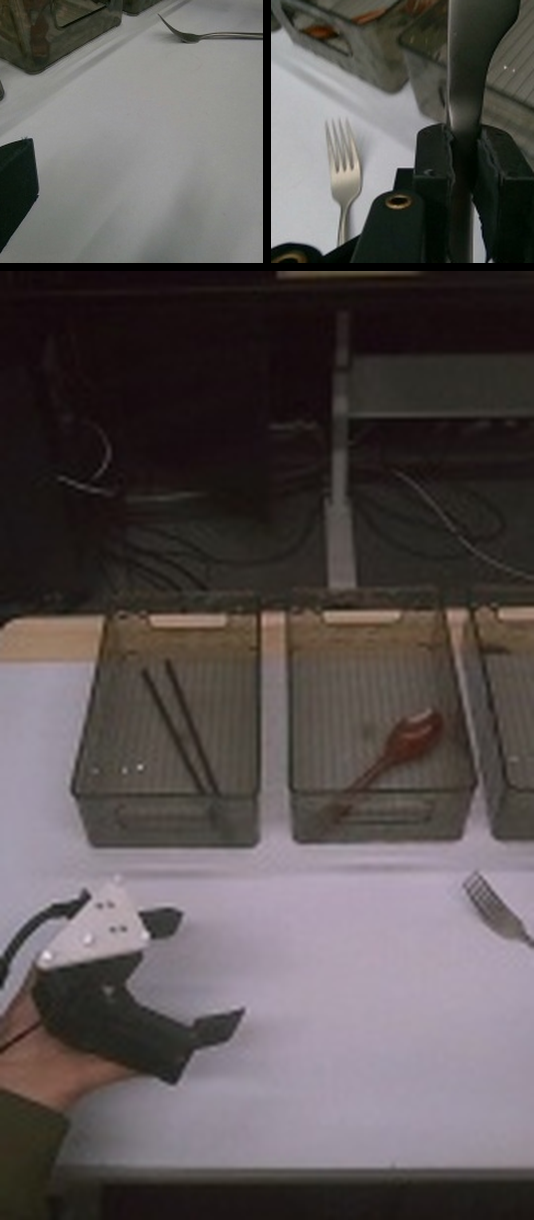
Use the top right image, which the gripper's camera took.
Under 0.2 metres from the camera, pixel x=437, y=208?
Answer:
yep
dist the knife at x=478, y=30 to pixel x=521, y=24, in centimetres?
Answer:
roughly 23.8 centimetres
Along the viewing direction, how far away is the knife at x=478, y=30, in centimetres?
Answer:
roughly 8.8 centimetres
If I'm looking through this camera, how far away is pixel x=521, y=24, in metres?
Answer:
roughly 0.296 metres
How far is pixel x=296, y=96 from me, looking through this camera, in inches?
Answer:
roughly 12.1 inches
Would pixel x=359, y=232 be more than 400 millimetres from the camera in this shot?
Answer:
nope
